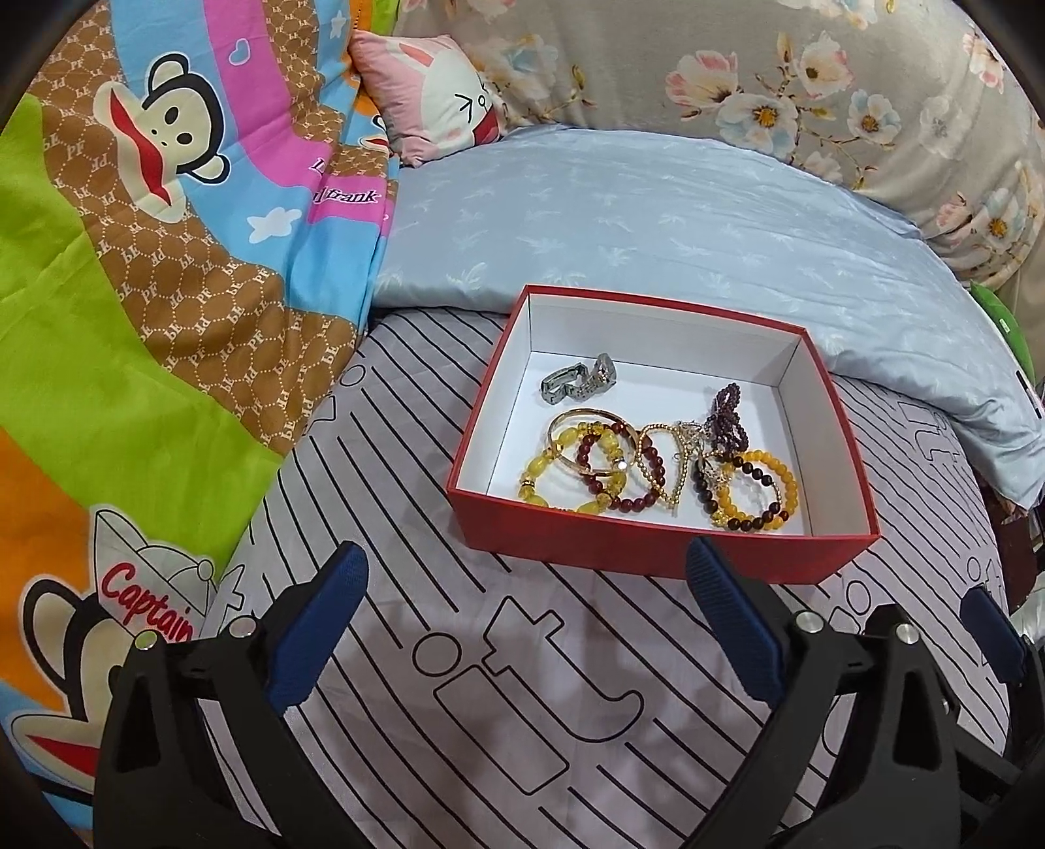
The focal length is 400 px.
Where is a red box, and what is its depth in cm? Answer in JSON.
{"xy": [653, 556], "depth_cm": 18.4}
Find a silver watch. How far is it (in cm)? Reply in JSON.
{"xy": [580, 381], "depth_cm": 30.6}
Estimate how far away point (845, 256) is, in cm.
43.7
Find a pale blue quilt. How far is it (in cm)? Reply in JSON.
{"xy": [653, 216], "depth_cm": 45.4}
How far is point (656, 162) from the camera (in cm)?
66.3
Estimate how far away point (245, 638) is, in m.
0.059
